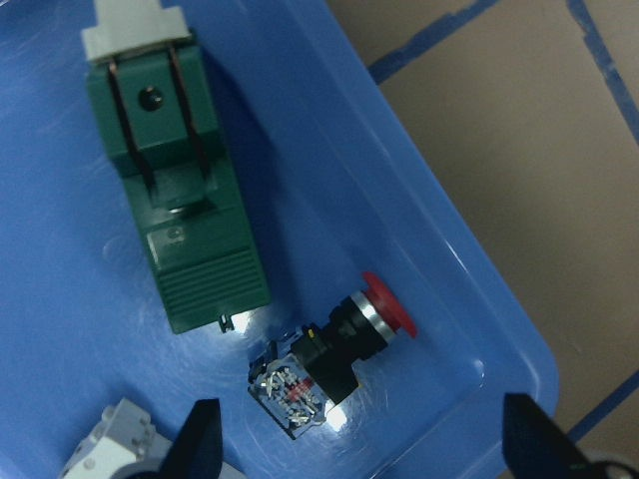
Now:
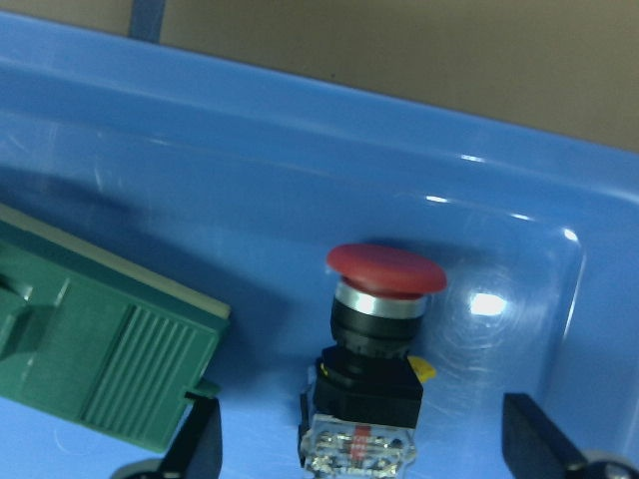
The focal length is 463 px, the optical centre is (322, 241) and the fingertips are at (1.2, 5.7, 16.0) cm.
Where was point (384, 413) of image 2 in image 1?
[328, 383]
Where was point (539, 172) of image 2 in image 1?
[499, 317]
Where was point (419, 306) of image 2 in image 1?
[391, 338]
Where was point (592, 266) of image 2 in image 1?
[481, 395]
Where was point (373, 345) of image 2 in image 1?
[353, 340]
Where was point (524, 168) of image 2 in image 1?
[492, 306]
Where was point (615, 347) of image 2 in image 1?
[461, 450]
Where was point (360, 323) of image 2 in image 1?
[358, 321]
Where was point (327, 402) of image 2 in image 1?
[302, 351]
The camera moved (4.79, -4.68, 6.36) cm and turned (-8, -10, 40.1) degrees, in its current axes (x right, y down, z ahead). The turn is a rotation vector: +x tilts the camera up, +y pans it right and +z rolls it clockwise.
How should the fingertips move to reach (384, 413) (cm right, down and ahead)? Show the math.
Match in image 1: (328, 383)
Lens distortion: small
Corrected for the turn = (328, 383) rotated by (8, 10, -40.1) degrees = (472, 259)
Disparity in y = 259 - 413 = -154 px
Pixels from centre = 259 - 241 = 18 px
Depth = (focal length * move down - pixels from centre * move ahead) / disparity = (463 * (-4.68) - 18 * 6.36) / (-154) = (-2166.84 - 114.48) / (-154) = -2281.32 / (-154) = 14.8 cm
Right of the camera = (x - centre x) * depth / focal length = (384 - 322) * 14.8 / 463 = 2.0 cm
Down from the camera = (y - centre y) * depth / focal length = (413 - 241) * 14.8 / 463 = 5.5 cm
From the fingertips = (right, down, depth) - fingertips = (2.0, 5.5, 14.8) - (1.2, 5.7, 16.0) = (0.8, -0.2, -1.2) cm
If I closed now, would that point be between the fingertips? yes
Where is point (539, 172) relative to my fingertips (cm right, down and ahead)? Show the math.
Match in image 1: (499, 317)
Lens distortion: small
Corrected for the turn = (499, 317) rotated by (8, 10, -40.1) degrees = (580, 88)
Disparity in y = 88 - 172 = -84 px
Pixels from centre = 88 - 241 = -153 px
Depth = (focal length * move down - pixels from centre * move ahead) / disparity = (463 * (-4.68) - (-153) * 6.36) / (-84) = (-2166.84 - (-973.08)) / (-84) = -1193.76 / (-84) = 14.2 cm
Right of the camera = (x - centre x) * depth / focal length = (539 - 322) * 14.2 / 463 = 6.7 cm
Down from the camera = (y - centre y) * depth / focal length = (172 - 241) * 14.2 / 463 = -2.1 cm
From the fingertips = (right, down, depth) - fingertips = (6.7, -2.1, 14.2) - (1.2, 5.7, 16.0) = (5.5, -7.8, -1.8) cm
If I closed now, would that point be between the fingertips? no
